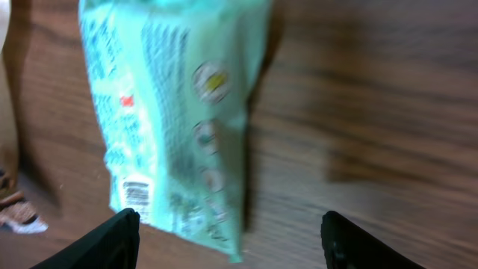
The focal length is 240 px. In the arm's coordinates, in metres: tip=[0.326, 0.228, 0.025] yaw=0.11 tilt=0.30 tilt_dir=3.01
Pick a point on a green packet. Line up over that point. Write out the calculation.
Green packet: at (191, 31)
Going straight down, the gripper lands at: (255, 180)
Error right in the image ≈ -0.019 m
Error up in the image ≈ 0.070 m
Image right, in the arm's axes = (cos(yaw), sin(yaw)) = (cos(0.11), sin(0.11)) = (0.994, 0.110)
Image up, in the arm's axes = (-sin(yaw), cos(yaw)) = (-0.110, 0.994)
Move = error right · image right + error up · image up = -0.019 · (0.994, 0.110) + 0.070 · (-0.110, 0.994) = (-0.027, 0.067) m
New position = tip + move = (0.326, 0.228) + (-0.027, 0.067) = (0.299, 0.295) m
Length of the move = √((-0.027)² + 0.067²) = 0.072 m
Already lined up (within 0.02 m)? 0.072 ≥ 0.02, so no
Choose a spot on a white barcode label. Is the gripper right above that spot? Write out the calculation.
White barcode label: at (137, 186)
Going straight down, the gripper lands at: (255, 180)
Error right in the image ≈ -0.057 m
Error up in the image ≈ -0.003 m
Image right, in the arm's axes = (cos(yaw), sin(yaw)) = (cos(0.11), sin(0.11)) = (0.994, 0.110)
Image up, in the arm's axes = (-sin(yaw), cos(yaw)) = (-0.110, 0.994)
Move = error right · image right + error up · image up = -0.057 · (0.994, 0.110) + (-0.003) · (-0.110, 0.994) = (-0.056, -0.009) m
New position = tip + move = (0.326, 0.228) + (-0.056, -0.009) = (0.270, 0.219) m
Length of the move = √((-0.056)² + (-0.009)²) = 0.057 m
Lined up (within 0.02 m)? 0.057 ≥ 0.02, so no
